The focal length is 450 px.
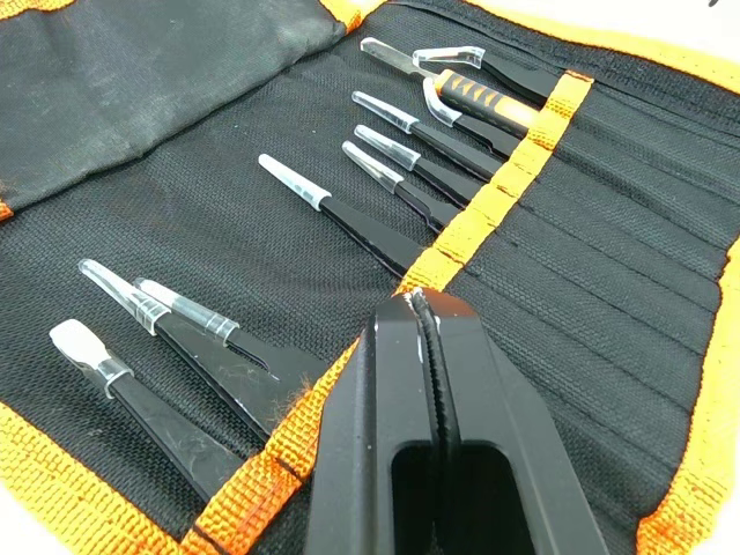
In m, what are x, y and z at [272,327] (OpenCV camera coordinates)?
(-0.022, 0.012, 0.103)

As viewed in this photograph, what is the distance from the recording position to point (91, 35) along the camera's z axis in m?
0.143

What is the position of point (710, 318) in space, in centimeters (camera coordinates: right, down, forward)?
(8.6, 1.1, 11.2)

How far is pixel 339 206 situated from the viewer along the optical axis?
127 mm

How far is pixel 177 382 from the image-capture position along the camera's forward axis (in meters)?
0.095

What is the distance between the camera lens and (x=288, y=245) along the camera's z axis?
0.121 m

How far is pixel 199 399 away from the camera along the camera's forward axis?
0.094m

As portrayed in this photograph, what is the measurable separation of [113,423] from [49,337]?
0.027 meters

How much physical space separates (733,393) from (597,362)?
0.030 meters

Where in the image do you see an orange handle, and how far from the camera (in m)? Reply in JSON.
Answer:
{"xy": [485, 100], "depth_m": 0.160}

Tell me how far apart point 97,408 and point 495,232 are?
10.3 cm

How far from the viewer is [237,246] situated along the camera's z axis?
0.118 metres

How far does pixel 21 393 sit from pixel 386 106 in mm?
130

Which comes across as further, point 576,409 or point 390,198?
point 390,198

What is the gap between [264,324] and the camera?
0.104m

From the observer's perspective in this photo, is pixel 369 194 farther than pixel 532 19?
No

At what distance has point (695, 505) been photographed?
84mm

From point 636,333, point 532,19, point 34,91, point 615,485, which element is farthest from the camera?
point 532,19
